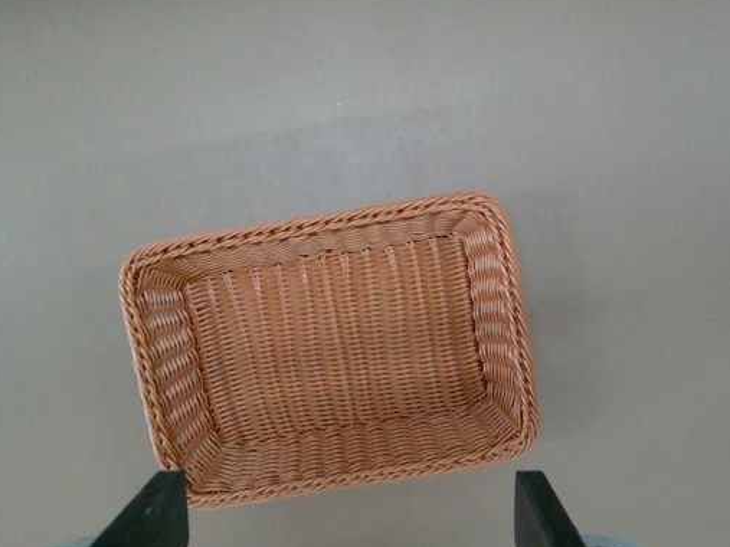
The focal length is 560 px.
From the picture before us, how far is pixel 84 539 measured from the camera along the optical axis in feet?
1.84

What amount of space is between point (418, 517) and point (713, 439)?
0.31 meters

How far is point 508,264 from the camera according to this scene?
465 mm

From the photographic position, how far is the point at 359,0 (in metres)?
0.51

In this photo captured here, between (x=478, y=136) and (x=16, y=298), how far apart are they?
0.47m

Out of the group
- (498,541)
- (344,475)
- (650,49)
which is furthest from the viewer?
(498,541)

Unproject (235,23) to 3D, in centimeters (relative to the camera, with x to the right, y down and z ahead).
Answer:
(-12.0, -23.1, 51.9)

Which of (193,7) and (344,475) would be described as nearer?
(344,475)

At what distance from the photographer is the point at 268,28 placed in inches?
20.43

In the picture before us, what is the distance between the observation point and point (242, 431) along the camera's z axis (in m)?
0.55

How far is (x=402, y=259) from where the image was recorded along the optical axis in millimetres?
534

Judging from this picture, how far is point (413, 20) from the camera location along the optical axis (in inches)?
20.27

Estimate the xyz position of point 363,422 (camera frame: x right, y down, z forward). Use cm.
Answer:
(-0.1, 14.7, 55.0)

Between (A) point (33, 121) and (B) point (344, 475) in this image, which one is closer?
(B) point (344, 475)

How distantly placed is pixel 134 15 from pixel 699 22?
0.53 m

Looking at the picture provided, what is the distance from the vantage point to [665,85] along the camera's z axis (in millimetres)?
515

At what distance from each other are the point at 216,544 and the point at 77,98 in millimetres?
451

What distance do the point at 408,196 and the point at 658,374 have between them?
30.5 centimetres

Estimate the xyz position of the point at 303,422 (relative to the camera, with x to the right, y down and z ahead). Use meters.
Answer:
(-0.060, 0.146, 0.550)

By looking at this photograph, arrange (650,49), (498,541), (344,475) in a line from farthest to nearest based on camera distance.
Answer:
(498,541) > (650,49) > (344,475)

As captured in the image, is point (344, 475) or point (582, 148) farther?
point (582, 148)

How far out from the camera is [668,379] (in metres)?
0.54

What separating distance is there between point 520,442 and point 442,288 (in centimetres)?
15.6
